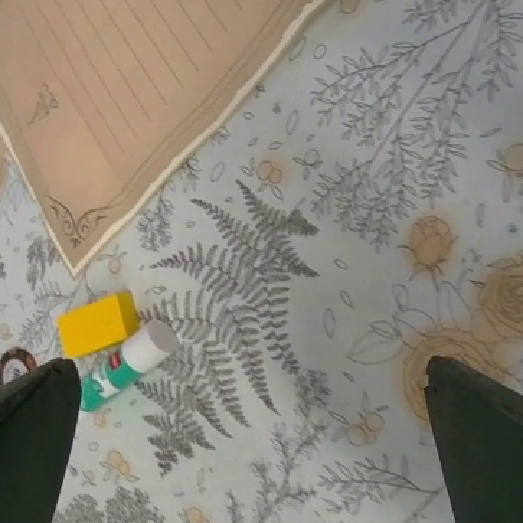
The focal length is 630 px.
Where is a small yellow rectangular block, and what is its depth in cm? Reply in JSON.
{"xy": [98, 326], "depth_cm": 33.3}
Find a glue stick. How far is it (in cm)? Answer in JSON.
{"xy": [144, 349], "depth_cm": 30.6}
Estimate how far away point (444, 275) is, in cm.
24.4
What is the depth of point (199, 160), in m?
0.31
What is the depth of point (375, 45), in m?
0.26
